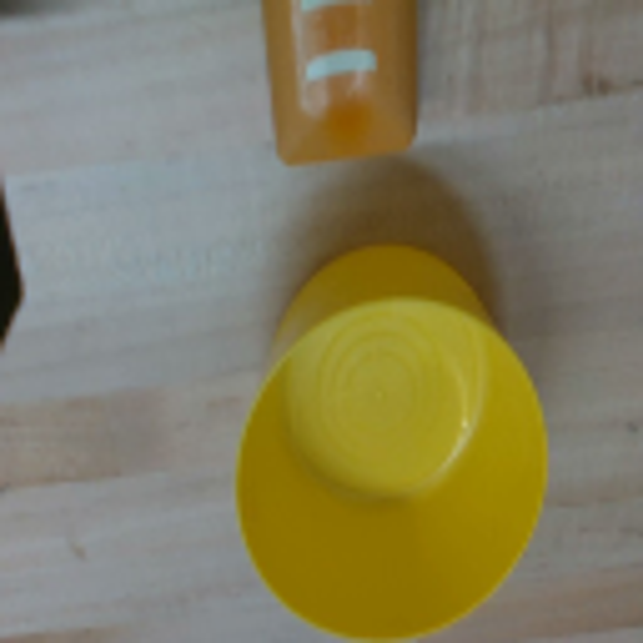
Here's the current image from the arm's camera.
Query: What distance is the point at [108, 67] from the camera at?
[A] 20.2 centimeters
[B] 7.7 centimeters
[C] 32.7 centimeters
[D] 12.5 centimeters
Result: A
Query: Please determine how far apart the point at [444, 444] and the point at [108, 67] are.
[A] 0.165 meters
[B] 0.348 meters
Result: A
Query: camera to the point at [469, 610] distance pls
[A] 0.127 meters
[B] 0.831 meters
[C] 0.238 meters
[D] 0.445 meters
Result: C
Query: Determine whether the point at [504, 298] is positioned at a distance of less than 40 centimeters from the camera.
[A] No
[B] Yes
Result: B
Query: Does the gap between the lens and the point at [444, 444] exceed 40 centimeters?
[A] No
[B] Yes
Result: A
